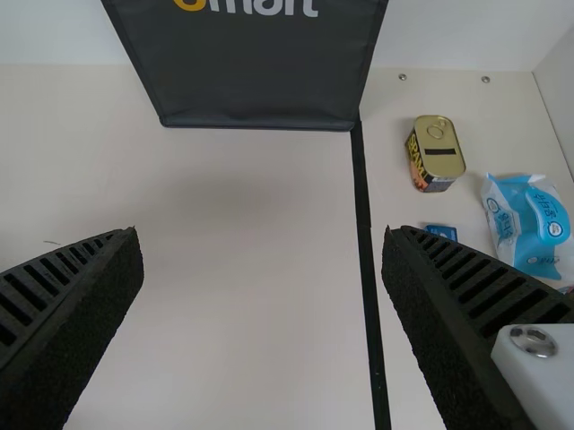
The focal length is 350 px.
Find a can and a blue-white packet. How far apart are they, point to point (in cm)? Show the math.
Can: pixel (433, 148), depth ~ 47.4 cm
Blue-white packet: pixel (529, 221), depth ~ 41.7 cm
Gap in the image plane ~ 13.5 cm
Depth gap = 47.4 - 41.7 = 5.7 cm
Straight-line distance = sqrt(gap in the image plane**2 + depth gap**2) = sqrt(13.5**2 + 5.7**2) = 14.7 cm
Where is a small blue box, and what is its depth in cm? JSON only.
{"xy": [451, 230], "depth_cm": 45.2}
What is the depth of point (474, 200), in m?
0.491
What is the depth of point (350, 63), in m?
0.432
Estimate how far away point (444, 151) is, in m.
0.471
